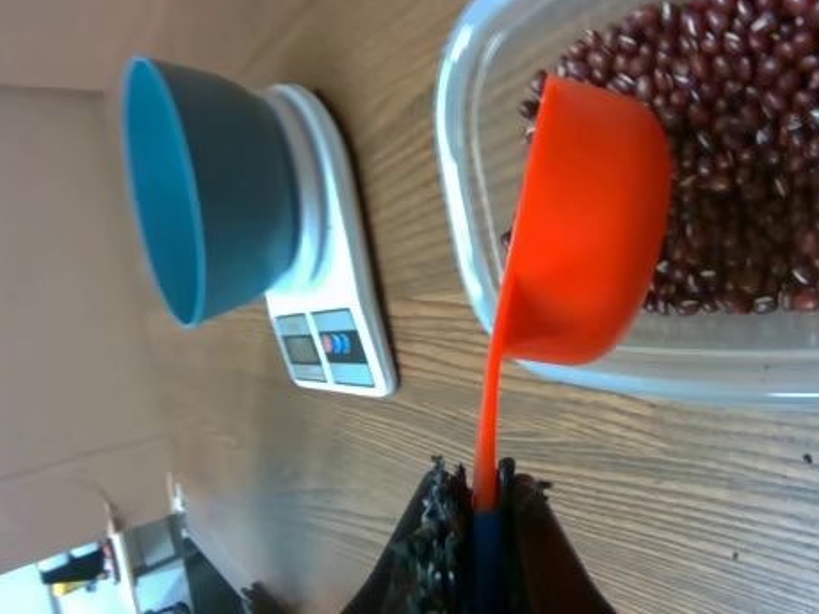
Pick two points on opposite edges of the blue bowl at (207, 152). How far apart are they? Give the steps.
True size ~ 13.7 cm
Edges: (192, 69), (234, 306)
Apparent size = sqrt((234 - 192)**2 + (306 - 69)**2) = 241 px
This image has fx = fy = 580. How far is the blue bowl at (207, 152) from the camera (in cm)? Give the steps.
Depth = focal length * true size / apparent size = 580 * 13.7 / 241 = 33.0 cm
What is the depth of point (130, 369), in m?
1.044
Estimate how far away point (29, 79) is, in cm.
88.1
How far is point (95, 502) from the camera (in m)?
0.995
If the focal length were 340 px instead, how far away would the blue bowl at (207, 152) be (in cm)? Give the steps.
Depth = focal length * true size / apparent size = 340 * 13.7 / 241 = 19.3 cm
